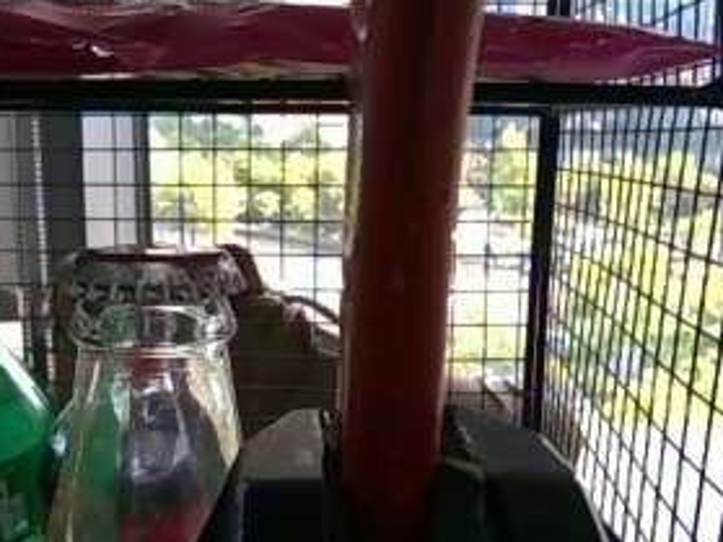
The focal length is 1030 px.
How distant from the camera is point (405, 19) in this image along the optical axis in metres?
0.07

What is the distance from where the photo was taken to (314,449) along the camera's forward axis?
8.2cm

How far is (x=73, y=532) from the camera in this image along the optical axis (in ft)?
0.63

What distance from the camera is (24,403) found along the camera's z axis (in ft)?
1.03

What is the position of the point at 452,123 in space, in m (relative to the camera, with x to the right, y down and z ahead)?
(0.006, -0.010, 0.071)

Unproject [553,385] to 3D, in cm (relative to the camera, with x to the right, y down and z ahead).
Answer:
(7.1, 4.3, 39.1)

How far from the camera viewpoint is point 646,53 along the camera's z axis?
0.18 metres

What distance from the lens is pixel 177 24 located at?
171 millimetres

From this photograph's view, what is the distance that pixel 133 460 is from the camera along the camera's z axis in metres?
0.19

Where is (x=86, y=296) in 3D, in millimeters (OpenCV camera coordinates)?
(-54, 5, 198)

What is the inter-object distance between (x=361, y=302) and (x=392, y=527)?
18mm

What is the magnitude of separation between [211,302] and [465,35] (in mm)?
141

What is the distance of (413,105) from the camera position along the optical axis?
0.230 ft

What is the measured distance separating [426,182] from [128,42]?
0.11 m

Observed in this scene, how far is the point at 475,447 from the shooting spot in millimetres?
83
